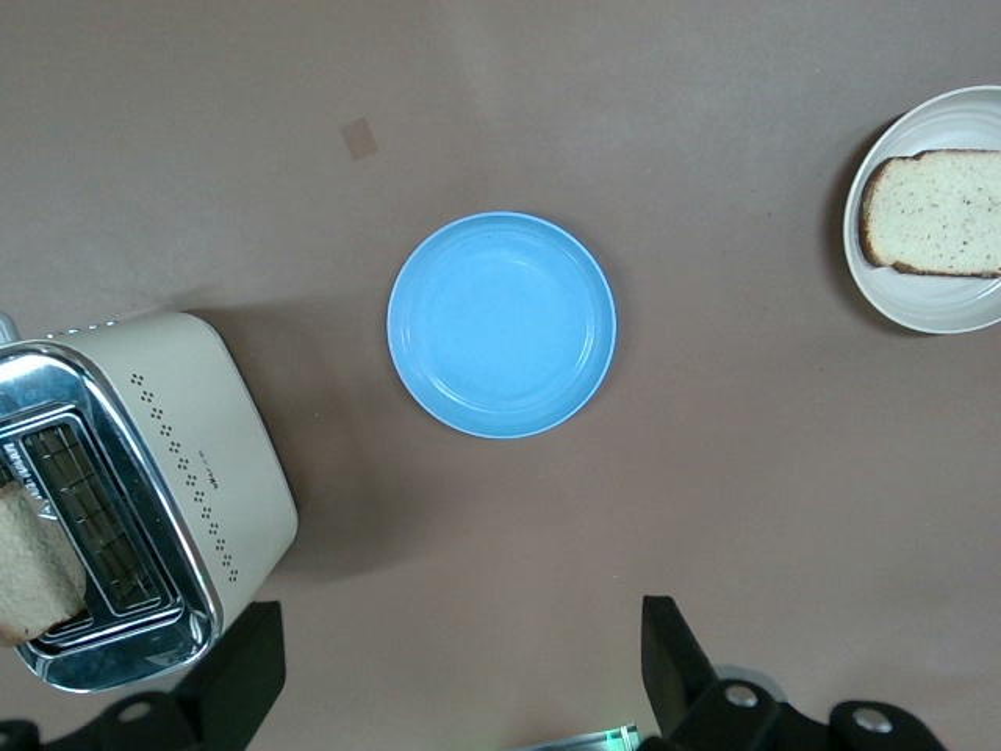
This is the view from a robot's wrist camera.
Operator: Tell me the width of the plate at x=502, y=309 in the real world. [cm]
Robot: 19.9 cm
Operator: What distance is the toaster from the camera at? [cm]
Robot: 39.2 cm
